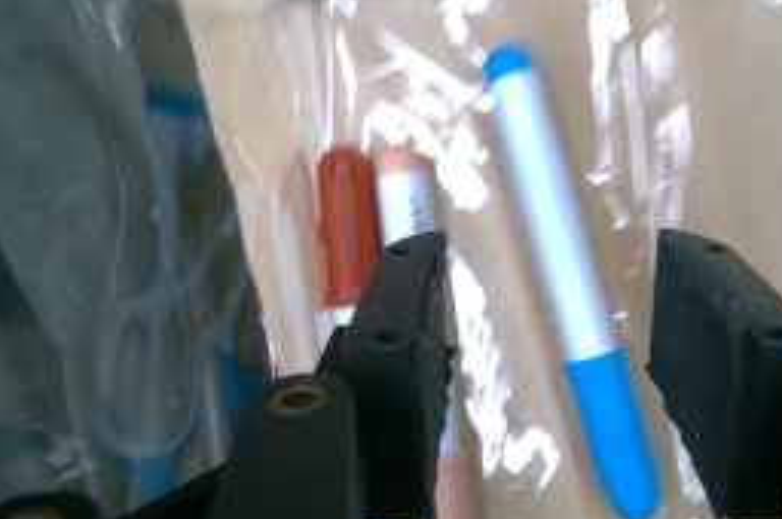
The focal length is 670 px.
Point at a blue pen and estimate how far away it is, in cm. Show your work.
Pixel: (566, 285)
Edges: (548, 292), (598, 277)
Span in the image = √((598 − 548)² + (292 − 277)²) = 52 px
True span ≈ 1.4 cm
Distance = focal length × true span ÷ span in the image = 670 × 1.4 ÷ 52 = 18.0 cm
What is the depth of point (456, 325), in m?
0.199
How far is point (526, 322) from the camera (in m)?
0.195
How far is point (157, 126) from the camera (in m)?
0.269
